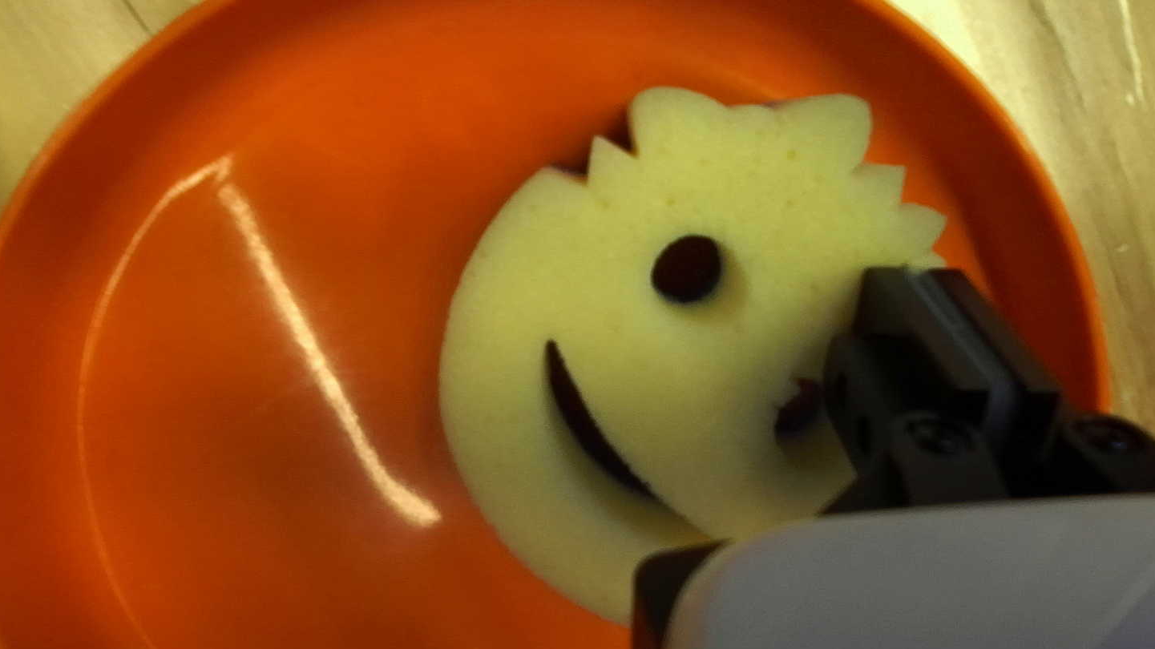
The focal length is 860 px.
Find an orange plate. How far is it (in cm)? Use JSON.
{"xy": [328, 92], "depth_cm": 18.0}
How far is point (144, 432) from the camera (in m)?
0.200
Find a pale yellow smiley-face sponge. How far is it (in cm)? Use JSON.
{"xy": [570, 285], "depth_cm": 16.0}
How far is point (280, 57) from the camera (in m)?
0.173
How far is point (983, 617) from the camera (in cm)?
6.9
